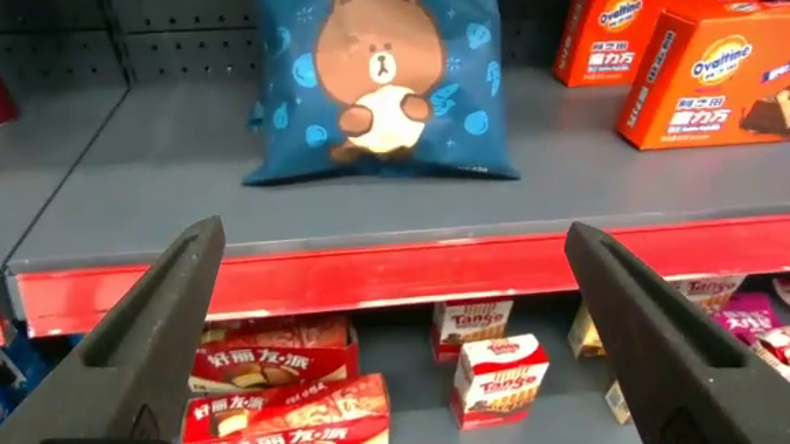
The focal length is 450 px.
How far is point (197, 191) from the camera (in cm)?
33.4
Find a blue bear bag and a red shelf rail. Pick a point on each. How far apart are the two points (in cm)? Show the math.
Blue bear bag: pixel (382, 102), depth ≈ 29.8 cm
Red shelf rail: pixel (473, 267), depth ≈ 30.3 cm
Gap in the image plane ≈ 12.7 cm
Depth gap = 30.3 - 29.8 = 0.5 cm
Straight-line distance = sqrt(gap in the image plane^2 + depth gap^2) = sqrt(12.7^2 + 0.5^2) = 12.7 cm
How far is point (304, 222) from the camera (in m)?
0.31
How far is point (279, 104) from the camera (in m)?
0.30
